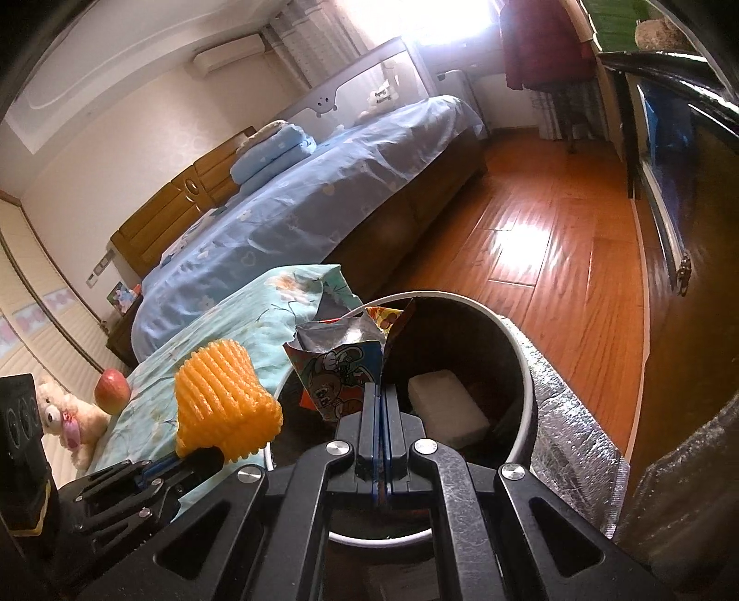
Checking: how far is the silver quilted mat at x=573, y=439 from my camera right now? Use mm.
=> 286mm
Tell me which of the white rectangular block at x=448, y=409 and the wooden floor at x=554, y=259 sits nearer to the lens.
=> The white rectangular block
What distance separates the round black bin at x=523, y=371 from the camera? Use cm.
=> 14.9cm
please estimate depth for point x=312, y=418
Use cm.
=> 23.6cm
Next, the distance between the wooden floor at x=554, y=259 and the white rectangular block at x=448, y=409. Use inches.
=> 31.3in
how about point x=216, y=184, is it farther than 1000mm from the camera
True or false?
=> True
